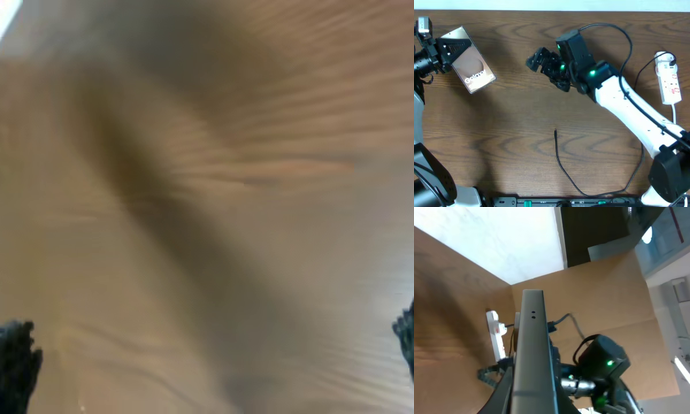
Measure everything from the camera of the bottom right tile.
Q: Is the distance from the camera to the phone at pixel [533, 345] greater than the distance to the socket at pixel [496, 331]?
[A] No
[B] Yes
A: [A]
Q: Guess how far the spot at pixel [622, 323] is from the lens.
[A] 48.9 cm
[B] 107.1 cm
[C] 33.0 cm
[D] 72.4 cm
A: [B]
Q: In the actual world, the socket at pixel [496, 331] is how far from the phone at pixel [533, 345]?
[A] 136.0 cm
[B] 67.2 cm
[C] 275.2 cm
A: [B]
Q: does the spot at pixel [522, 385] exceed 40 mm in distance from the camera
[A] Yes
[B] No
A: [A]
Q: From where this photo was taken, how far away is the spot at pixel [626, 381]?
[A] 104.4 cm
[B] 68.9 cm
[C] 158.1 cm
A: [A]
